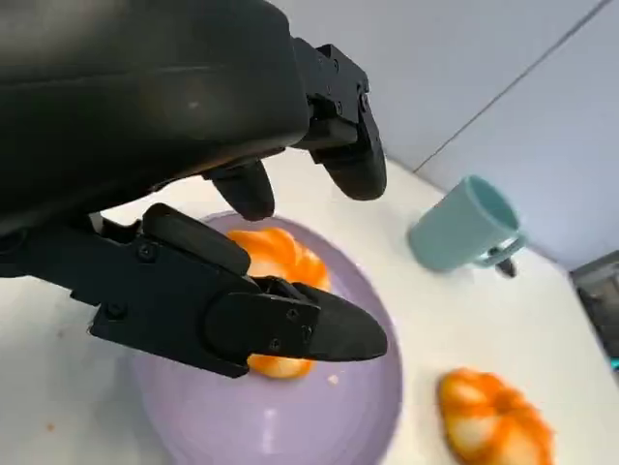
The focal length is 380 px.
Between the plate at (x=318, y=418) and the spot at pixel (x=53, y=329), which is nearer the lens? spot at pixel (x=53, y=329)
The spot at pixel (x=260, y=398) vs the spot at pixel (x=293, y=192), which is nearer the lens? spot at pixel (x=260, y=398)
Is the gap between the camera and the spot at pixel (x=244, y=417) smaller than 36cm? Yes.
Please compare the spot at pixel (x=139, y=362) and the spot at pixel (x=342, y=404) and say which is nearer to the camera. spot at pixel (x=139, y=362)
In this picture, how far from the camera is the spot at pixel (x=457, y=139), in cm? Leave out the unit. 48.2
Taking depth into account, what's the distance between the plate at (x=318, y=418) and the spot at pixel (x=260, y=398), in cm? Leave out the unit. 4.3
